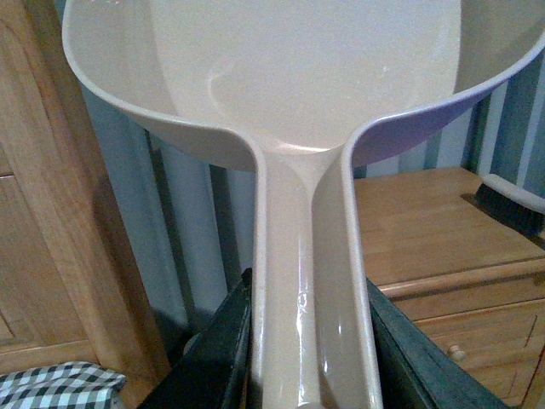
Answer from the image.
Please give distance of point column 261, row 181 from point column 190, row 271. Measure in centimetres. 85.0
Work out how far point column 190, row 271 is from the camera's viewpoint. Measure in centimetres. 89.8
Can you tell me which is farther away, point column 304, row 213 or point column 148, row 361? point column 148, row 361
distance from camera to point column 261, row 181? Measure in centimetres. 9.4
distance from camera to point column 100, row 290? Measure in centimetres. 39.8
